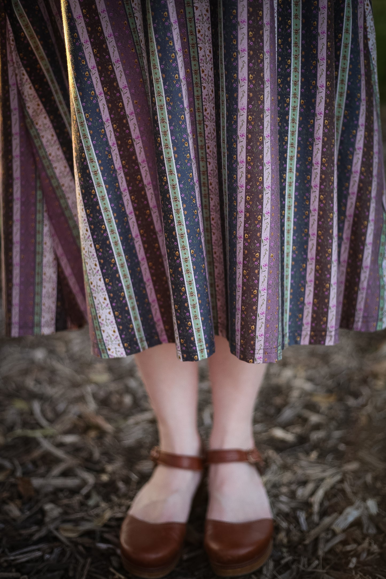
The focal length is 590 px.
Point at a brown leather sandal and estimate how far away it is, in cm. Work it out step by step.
Position in the image: (237, 536)
Opposite edges: (236, 449), (237, 575)
Size in the image = sqrt((237 - 236)**2 + (575 - 449)**2) = 126 px
True size ~ 17.0 cm
Distance from the camera = focal length * true size / size in the image = 590 * 17.0 / 126 = 79.6 cm
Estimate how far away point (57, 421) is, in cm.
113.1
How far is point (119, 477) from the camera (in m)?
0.989
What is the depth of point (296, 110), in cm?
68.4
